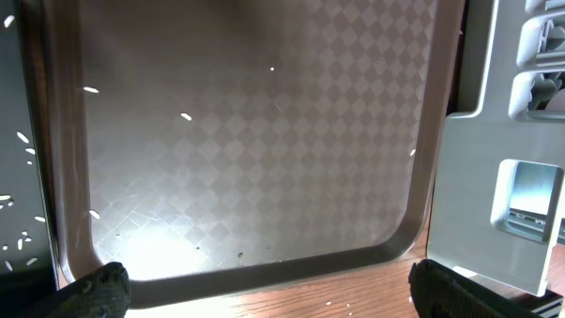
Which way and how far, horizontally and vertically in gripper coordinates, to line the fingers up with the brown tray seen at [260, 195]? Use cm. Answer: left by 0.5, down by 4.7
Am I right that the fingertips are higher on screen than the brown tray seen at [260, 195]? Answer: no
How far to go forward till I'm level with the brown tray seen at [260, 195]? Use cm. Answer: 12.8
